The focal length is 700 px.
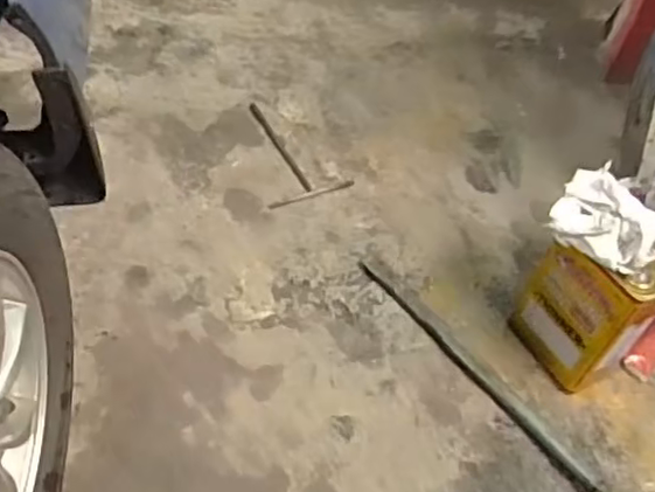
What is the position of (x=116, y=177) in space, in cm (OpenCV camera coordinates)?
(-44.0, -14.2, 144.5)

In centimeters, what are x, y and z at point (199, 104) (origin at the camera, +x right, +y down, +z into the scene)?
(-29.8, -32.4, 162.1)

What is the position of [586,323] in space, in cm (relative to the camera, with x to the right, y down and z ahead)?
(40.4, 12.1, 109.9)

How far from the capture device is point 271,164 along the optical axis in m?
1.506

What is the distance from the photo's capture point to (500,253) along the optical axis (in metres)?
1.405

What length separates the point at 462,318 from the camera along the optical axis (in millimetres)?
1281

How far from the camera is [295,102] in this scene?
164.1cm

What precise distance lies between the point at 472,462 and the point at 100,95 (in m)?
1.154

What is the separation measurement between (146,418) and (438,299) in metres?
0.574

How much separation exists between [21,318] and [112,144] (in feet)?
2.557

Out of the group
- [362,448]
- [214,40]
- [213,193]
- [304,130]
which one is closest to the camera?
[362,448]

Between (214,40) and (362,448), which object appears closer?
(362,448)

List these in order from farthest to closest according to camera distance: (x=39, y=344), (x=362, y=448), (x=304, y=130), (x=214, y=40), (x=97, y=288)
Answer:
1. (x=214, y=40)
2. (x=304, y=130)
3. (x=97, y=288)
4. (x=362, y=448)
5. (x=39, y=344)

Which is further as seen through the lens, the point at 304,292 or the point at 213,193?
the point at 213,193

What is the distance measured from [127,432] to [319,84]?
97.2 cm

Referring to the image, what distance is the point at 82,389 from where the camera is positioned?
1.083 meters

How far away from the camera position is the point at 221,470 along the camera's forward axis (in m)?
1.026

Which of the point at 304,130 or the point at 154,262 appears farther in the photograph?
the point at 304,130

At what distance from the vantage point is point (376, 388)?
1166mm

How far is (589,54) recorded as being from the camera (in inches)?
69.44

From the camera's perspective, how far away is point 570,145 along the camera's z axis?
1.566 m

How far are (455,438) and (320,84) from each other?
930 millimetres

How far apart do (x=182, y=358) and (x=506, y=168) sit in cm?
83.2
